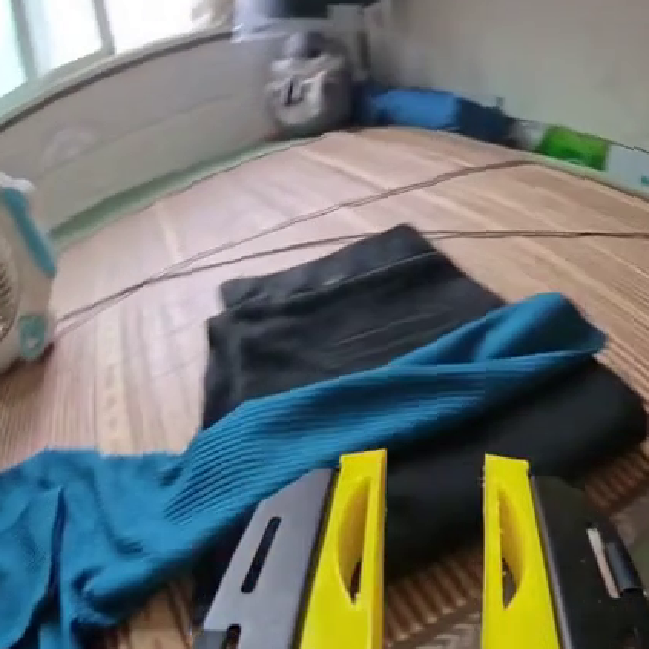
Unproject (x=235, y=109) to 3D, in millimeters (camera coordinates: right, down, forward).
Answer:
(-326, -737, 1451)

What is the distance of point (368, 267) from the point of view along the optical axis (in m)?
0.414

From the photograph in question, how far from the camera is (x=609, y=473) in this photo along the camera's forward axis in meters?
0.234

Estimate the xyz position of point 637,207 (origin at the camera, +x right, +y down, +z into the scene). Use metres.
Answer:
(0.465, -0.222, 0.567)

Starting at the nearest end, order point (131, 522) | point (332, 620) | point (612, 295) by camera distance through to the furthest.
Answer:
point (332, 620) < point (131, 522) < point (612, 295)

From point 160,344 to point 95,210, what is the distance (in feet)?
3.608

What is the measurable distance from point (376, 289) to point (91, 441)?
12.19 inches

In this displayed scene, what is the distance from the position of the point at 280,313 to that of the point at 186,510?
0.609 feet

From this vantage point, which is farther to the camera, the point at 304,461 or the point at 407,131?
the point at 407,131

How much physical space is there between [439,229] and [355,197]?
224 mm

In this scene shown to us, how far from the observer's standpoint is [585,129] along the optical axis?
0.870m

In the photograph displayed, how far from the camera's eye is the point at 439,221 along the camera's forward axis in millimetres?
600

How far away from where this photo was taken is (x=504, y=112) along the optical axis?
3.435 ft

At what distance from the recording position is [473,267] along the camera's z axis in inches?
18.71

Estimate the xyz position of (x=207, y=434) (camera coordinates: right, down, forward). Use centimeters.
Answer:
(-7.9, 6.8, 28.0)

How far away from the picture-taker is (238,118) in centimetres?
146.6

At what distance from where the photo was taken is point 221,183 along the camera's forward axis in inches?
43.32

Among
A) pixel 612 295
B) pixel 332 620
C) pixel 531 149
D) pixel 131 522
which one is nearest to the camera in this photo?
pixel 332 620

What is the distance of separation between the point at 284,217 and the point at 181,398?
421 millimetres

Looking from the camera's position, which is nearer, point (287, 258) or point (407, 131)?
point (287, 258)

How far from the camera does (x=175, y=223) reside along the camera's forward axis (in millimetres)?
910

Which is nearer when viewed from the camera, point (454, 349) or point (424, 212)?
point (454, 349)

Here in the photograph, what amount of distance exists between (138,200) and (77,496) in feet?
3.625
